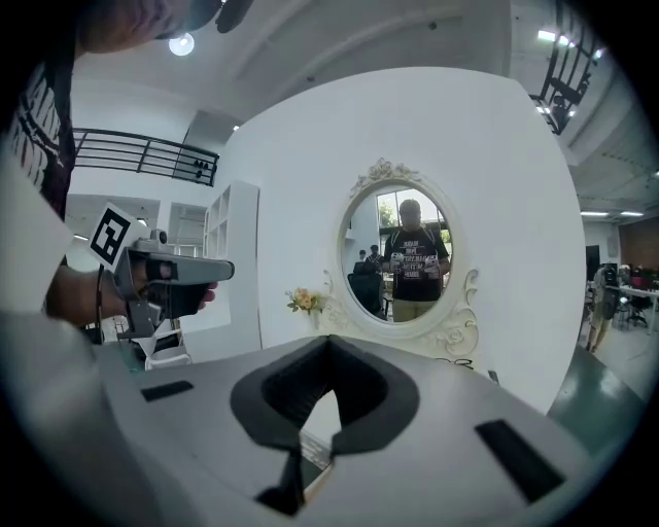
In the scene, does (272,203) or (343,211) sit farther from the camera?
(272,203)

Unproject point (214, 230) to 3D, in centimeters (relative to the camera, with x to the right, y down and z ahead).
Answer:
(-112.8, -30.7, 131.3)

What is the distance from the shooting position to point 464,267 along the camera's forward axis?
0.40m

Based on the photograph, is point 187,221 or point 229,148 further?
point 187,221

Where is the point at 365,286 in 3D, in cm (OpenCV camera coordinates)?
(15.4, 11.0, 65.2)

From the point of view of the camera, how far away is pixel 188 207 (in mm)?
2286

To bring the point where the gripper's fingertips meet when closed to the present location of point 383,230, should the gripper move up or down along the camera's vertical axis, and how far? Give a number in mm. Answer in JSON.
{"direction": "up", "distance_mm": 179}

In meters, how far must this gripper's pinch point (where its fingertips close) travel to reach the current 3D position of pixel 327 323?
0.67

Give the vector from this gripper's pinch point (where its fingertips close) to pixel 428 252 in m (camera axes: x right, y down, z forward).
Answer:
(0.363, -0.083, 0.391)

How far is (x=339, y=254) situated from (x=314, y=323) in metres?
0.39

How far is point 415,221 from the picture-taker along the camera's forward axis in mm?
524

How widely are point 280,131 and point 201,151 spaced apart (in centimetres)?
362.8

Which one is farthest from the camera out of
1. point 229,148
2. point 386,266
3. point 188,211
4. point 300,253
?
point 188,211

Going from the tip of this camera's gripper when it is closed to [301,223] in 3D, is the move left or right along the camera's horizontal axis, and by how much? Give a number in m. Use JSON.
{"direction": "left", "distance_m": 0.150}

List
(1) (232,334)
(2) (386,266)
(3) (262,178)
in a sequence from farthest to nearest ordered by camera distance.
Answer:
(3) (262,178), (1) (232,334), (2) (386,266)

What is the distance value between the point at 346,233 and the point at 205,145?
5044 mm

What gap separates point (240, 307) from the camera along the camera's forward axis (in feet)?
3.60

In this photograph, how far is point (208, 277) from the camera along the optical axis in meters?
0.16

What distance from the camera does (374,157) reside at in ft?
1.90

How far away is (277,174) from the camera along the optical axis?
1041 mm

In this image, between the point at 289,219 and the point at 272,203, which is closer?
the point at 289,219

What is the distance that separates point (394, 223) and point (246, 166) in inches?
68.38

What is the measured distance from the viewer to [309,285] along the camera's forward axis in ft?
2.64

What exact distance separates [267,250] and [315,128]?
89.6cm

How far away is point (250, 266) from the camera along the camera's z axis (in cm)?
118.7

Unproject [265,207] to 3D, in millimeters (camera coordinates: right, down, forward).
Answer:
(-501, -421, 1129)

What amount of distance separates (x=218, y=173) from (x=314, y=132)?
2.71m
